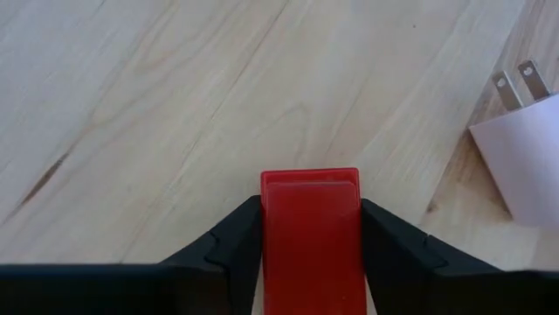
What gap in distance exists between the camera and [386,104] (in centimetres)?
12.2

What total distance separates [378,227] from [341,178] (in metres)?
0.02

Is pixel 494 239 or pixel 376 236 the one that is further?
pixel 494 239

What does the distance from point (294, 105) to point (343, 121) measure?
0.02 meters

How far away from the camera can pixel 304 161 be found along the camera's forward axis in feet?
0.38

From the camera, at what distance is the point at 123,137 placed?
114 mm

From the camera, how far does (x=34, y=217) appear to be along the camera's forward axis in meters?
0.11

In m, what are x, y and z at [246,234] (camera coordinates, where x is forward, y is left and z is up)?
(0.074, 0.009, -0.019)

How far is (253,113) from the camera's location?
0.12 m

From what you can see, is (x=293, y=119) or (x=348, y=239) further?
(x=293, y=119)

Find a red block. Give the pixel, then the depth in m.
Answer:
(311, 236), 0.093 m

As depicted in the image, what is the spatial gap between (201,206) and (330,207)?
5.1 cm

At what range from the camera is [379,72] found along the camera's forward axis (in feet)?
0.41

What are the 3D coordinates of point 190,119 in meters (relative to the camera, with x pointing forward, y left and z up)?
(0.116, 0.038, 0.017)

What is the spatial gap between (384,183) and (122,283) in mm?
103

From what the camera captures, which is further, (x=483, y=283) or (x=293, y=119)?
(x=293, y=119)

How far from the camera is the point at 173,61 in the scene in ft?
0.39

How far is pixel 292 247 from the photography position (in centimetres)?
9.3
